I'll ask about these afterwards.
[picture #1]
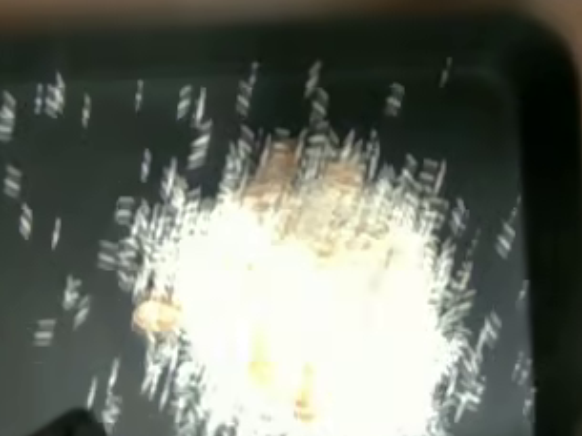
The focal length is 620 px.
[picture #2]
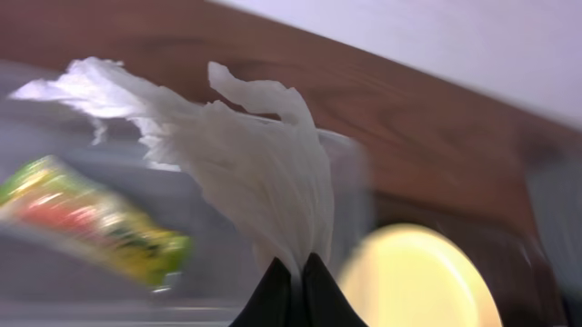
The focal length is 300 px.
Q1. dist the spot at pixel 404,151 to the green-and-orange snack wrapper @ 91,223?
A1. 330 mm

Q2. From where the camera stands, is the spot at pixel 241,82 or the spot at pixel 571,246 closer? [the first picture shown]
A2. the spot at pixel 571,246

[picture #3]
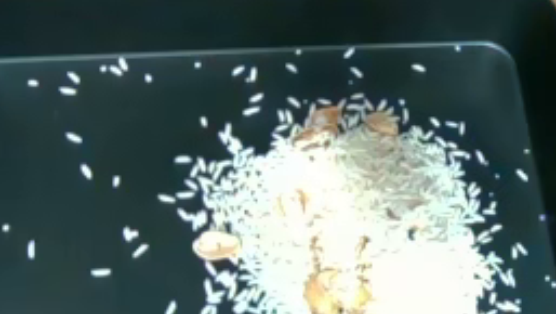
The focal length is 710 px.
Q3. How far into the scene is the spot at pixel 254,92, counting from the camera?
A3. 328 mm

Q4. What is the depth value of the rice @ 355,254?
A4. 294 mm

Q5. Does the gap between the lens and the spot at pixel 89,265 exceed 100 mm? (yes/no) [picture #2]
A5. yes

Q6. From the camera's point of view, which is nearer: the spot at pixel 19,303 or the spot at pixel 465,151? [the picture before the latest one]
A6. the spot at pixel 19,303

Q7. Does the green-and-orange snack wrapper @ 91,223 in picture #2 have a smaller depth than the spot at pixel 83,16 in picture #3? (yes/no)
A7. yes

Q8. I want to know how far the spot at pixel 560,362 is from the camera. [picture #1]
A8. 223 mm

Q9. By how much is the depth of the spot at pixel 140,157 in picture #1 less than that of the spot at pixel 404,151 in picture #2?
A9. 120 mm

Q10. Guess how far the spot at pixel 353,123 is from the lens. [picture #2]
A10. 356 mm

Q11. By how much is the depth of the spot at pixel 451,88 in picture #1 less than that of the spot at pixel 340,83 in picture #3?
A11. 88 mm

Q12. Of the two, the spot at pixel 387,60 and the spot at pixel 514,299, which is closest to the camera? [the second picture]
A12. the spot at pixel 514,299

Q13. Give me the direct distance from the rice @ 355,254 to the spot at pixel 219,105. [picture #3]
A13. 90 mm

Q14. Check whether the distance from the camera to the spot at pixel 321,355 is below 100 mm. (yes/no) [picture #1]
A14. no

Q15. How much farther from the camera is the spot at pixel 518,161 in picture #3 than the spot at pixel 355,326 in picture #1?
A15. 73 mm

